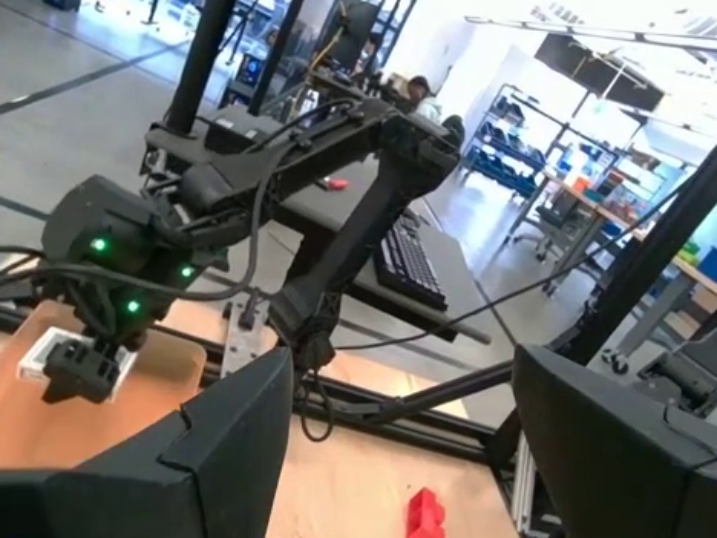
depth of pixel (578, 360)
Tell me briefly.
About 0.68 metres from the camera.

Estimate depth: pixel (662, 299). Tell me briefly.
3.56 metres.

Distance of pixel (563, 233) from the lens? Tell me briefly.
I'd estimate 4.81 metres.

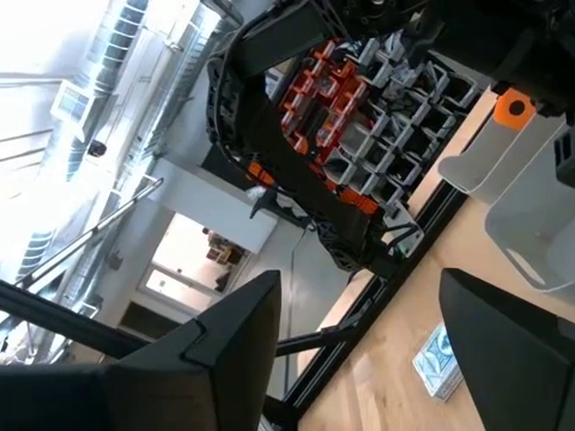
depth of pixel (62, 89)
Tell me briefly.
About 3.79 metres from the camera.

Estimate depth: pixel (567, 271). Tell me briefly.
0.35 metres.

Distance of pixel (18, 202) from the lens? Tell me briefly.
I'd estimate 4.06 metres.

